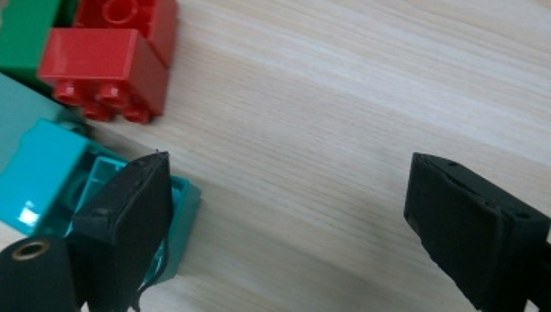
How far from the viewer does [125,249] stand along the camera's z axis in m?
0.063

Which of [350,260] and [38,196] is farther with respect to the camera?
[350,260]

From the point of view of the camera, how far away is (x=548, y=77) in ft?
0.421

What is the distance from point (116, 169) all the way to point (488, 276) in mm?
90

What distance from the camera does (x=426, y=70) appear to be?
0.430 feet

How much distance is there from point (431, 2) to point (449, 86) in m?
0.039

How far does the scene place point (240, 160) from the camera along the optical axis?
0.124 metres

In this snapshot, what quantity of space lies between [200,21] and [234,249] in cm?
9.7

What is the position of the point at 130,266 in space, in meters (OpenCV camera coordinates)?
(-0.029, 0.022, 0.065)

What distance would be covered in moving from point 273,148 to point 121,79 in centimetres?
5.8

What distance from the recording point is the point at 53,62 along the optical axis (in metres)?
0.102

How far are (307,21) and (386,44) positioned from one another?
0.111ft

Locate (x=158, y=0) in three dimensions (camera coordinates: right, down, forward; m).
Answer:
(-0.043, -0.058, 0.118)

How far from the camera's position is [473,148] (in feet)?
0.401

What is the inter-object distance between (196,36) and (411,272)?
0.123m

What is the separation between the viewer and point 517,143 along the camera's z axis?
122 mm

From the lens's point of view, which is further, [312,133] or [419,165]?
[312,133]

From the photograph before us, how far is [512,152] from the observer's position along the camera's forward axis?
0.398ft

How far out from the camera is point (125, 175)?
0.073 meters

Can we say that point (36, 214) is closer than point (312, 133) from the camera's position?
Yes

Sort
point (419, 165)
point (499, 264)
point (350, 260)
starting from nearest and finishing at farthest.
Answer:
point (499, 264)
point (419, 165)
point (350, 260)

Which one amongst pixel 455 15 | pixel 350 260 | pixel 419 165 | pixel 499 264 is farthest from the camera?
pixel 455 15

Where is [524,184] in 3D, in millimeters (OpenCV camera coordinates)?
(87, 10, 118)
